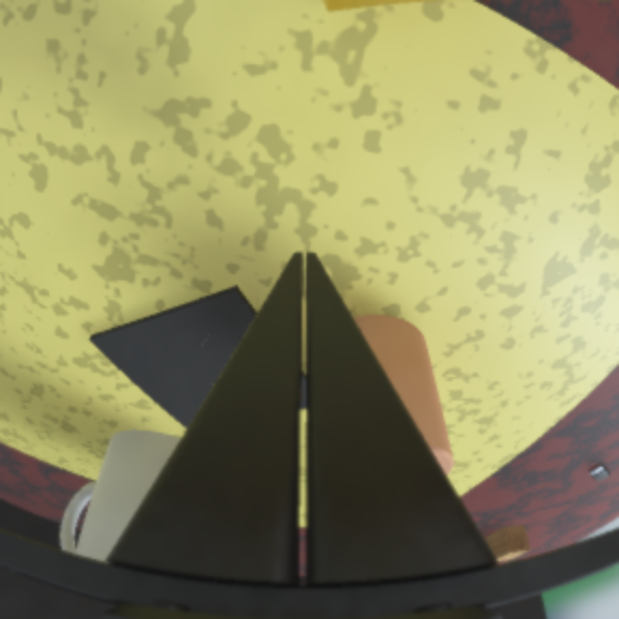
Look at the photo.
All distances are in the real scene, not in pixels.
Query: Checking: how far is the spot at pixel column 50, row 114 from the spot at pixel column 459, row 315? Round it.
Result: 7 inches.
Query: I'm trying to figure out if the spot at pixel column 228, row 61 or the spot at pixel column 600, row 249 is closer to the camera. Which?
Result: The spot at pixel column 228, row 61.
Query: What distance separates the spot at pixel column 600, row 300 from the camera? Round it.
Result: 7 inches.
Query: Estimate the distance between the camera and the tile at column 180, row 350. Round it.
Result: 7 inches.
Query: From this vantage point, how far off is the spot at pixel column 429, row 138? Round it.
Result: 5 inches.
